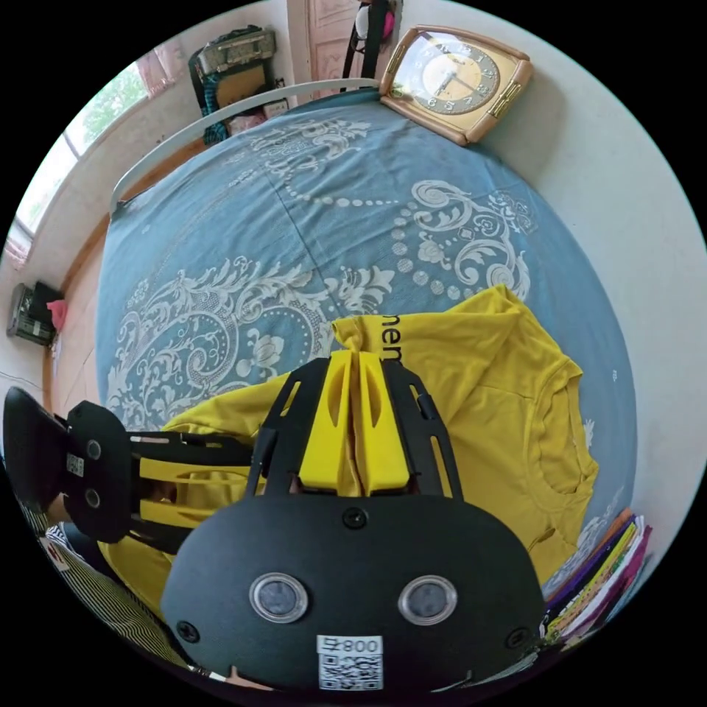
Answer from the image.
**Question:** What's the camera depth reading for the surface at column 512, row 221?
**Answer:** 275mm

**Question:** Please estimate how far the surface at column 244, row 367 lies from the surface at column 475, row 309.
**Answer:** 301mm

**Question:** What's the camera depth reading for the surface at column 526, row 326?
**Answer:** 236mm

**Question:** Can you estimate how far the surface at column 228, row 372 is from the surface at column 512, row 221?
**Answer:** 539mm

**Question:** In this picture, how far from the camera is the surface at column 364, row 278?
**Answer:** 252mm

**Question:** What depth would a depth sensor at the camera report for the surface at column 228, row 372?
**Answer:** 231mm

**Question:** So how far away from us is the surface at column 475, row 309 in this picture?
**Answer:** 236mm

